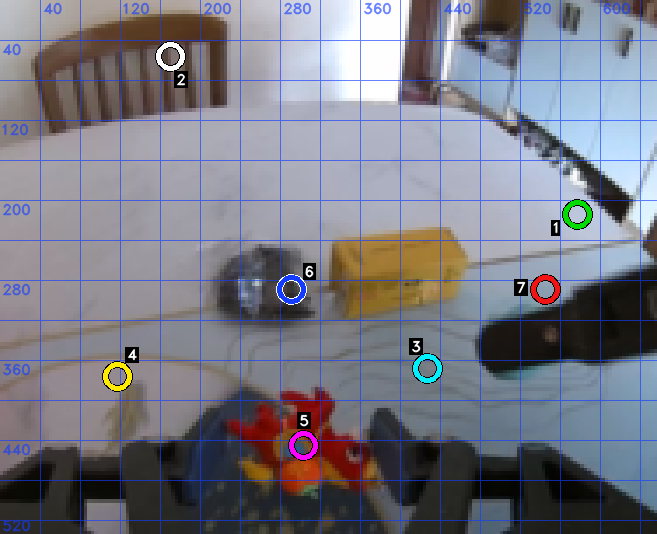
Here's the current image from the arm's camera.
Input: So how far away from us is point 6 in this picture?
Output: The estimated depth of point 6 from the camera is 8.7 in.
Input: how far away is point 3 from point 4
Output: From point 4 to point 3 it is 6.1 in.
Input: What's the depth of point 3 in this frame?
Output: Point 3 lies at roughly 8.5 in from the camera.
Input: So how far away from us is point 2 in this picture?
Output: Point 2 has a depth from the camera of 36.1 in.
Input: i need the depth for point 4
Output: From the lens, point 4 is about 7.7 in away.
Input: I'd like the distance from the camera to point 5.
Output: In camera coordinates, point 5 has a depth of 5.4 in.
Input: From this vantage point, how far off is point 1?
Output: In camera coordinates, point 1 has a depth of 13.9 in.
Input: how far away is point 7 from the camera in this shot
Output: The z-distance from the camera to point 7 is 10.7 in.
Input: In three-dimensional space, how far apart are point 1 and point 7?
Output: The direct distance between point 1 and point 7 works out to 5.1 in.
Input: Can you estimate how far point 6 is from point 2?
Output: The estimated distance from point 6 to point 2 is 36.8 in.
